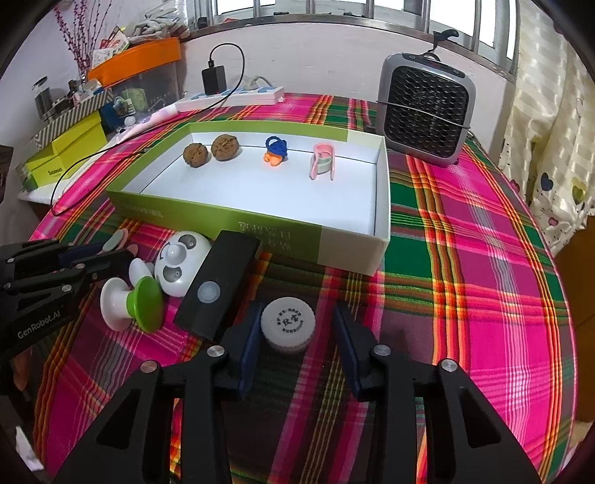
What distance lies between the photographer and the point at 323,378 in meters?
0.10

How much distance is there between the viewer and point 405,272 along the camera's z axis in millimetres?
143

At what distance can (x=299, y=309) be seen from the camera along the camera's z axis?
0.368 feet

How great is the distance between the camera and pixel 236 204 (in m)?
0.18

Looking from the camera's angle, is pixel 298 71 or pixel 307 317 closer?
pixel 307 317

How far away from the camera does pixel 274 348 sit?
0.357 feet

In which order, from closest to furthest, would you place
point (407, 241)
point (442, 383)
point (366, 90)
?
point (442, 383) → point (407, 241) → point (366, 90)

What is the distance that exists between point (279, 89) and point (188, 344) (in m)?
0.47

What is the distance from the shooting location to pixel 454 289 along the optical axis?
0.13 metres

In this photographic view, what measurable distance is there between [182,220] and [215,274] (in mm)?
61

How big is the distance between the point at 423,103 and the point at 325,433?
30.0 cm

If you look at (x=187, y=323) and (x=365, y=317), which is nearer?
(x=187, y=323)

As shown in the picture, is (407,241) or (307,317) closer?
(307,317)

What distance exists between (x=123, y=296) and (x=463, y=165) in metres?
0.41

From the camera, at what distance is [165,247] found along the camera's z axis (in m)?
0.13

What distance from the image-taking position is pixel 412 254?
0.15 metres

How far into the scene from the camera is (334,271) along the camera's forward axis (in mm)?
144

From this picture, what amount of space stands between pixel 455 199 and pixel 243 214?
0.22 meters

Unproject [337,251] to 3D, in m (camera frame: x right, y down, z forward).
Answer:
(0.024, 0.001, 0.131)

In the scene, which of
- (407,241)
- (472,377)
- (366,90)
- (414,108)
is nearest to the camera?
(472,377)

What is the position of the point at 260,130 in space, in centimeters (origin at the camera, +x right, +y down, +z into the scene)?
(-3.9, -13.3, 22.9)

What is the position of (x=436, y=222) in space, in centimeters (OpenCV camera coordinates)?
(12.3, -2.4, 17.3)

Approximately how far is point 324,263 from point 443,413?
0.11m
